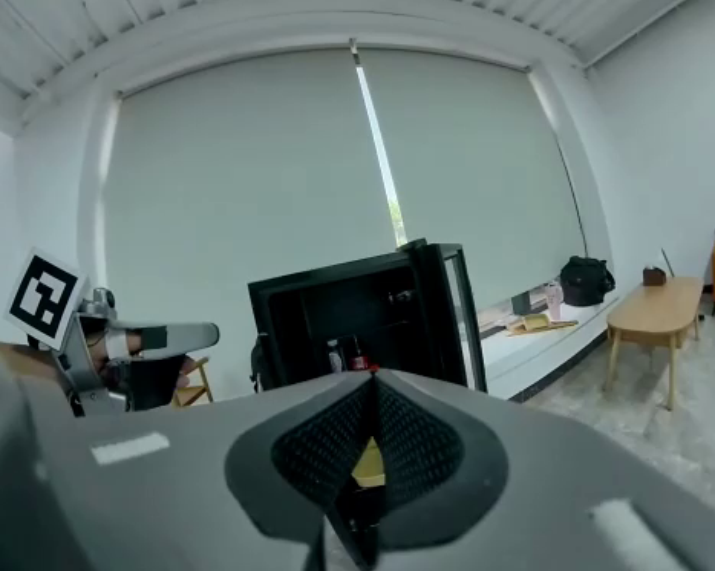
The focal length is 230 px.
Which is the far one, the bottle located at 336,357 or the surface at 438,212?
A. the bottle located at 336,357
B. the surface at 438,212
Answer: B. the surface at 438,212
